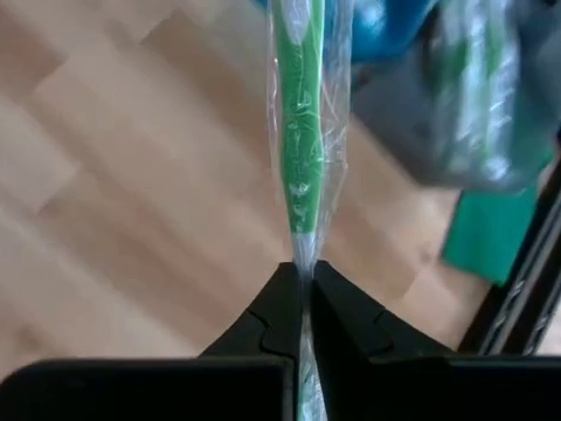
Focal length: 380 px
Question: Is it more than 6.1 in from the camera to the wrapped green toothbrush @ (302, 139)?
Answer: no

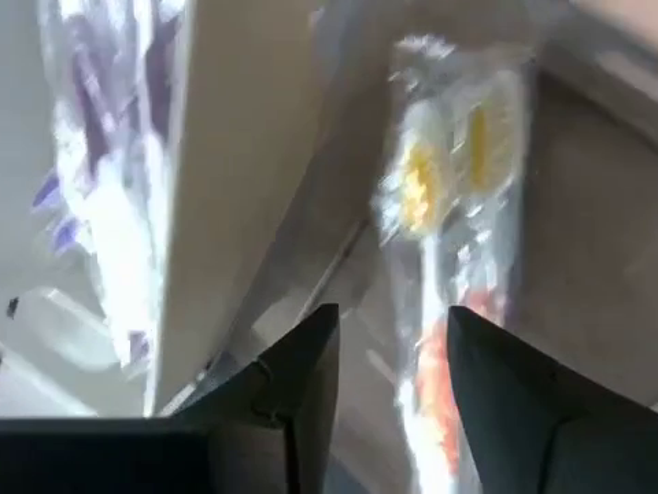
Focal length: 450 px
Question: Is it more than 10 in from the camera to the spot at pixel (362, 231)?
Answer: no

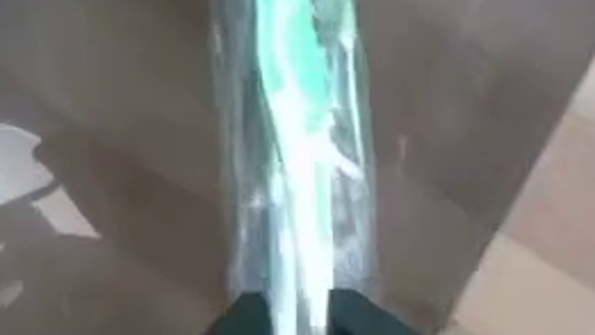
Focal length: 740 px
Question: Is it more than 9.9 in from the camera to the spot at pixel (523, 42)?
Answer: no

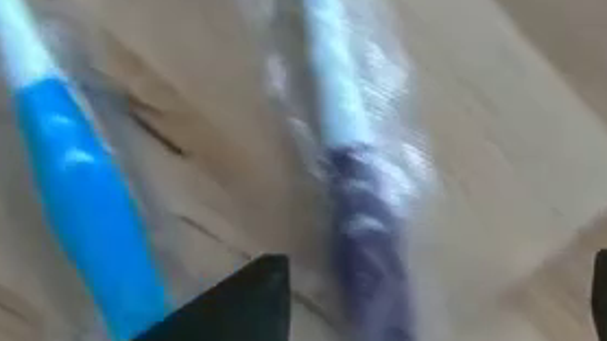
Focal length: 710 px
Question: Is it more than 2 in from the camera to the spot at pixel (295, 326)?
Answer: yes

